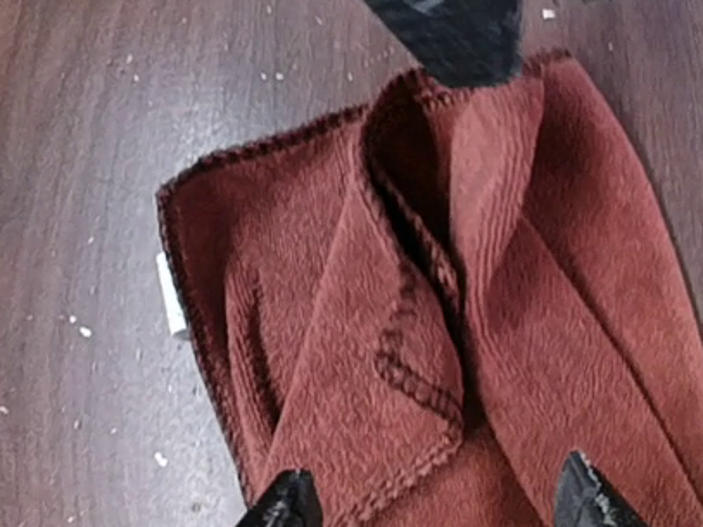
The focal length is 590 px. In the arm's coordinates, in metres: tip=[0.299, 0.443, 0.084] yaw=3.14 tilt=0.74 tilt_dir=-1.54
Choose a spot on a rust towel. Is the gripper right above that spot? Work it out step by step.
Rust towel: pixel (432, 292)
Where the gripper would land: (443, 460)
Gap right in the image: about -0.001 m
Gap up in the image: about 0.040 m
Image right, in the arm's axes = (cos(yaw), sin(yaw)) = (cos(3.14), sin(3.14)) = (-1.000, 0.002)
Image up, in the arm's axes = (-sin(yaw), cos(yaw)) = (-0.002, -1.000)
Move = gap right * image right + gap up * image up = -0.001 * (-1.000, 0.002) + 0.040 * (-0.002, -1.000) = (0.001, -0.040) m
Target = tip + move = (0.299, 0.443) + (0.001, -0.040) = (0.300, 0.403) m
Distance to move = sqrt(0.001^2 + (-0.040)^2) = 0.040 m
Lined up (within 0.02 m)? 0.040 >= 0.02, so no
